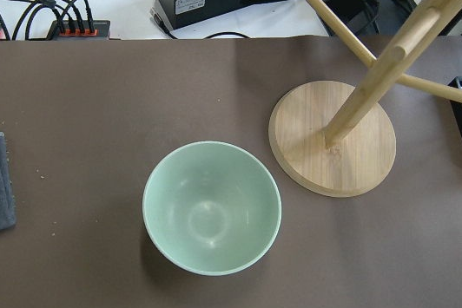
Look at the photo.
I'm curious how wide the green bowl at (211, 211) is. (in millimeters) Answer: 133 millimeters
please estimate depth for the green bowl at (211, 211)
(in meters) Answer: 0.430 meters
